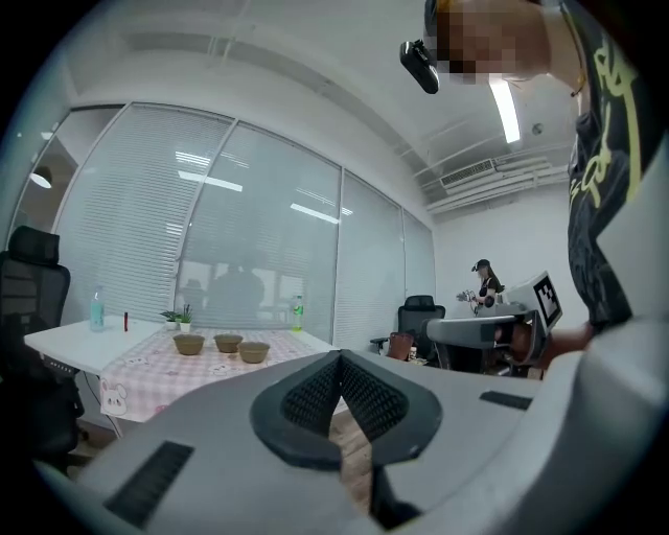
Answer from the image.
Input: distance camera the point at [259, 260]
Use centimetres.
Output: Around 96.7 cm
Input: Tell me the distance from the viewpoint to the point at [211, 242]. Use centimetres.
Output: Around 79.7 cm
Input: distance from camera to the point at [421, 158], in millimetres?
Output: Around 2117 mm
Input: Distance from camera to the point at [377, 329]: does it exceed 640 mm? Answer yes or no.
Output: Yes
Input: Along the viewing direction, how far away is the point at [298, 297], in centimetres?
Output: Around 102.6 cm
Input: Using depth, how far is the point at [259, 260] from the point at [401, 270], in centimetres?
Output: Around 160.0 cm
